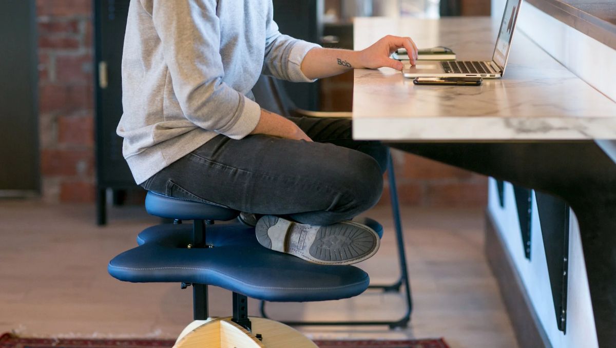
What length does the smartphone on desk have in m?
around 0.15 m
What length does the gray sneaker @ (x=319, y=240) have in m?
around 0.26 m
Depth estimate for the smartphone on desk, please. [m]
Roughly 2.50 m from the viewpoint.
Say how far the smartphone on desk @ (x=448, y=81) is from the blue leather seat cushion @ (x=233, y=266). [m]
About 0.62 m.
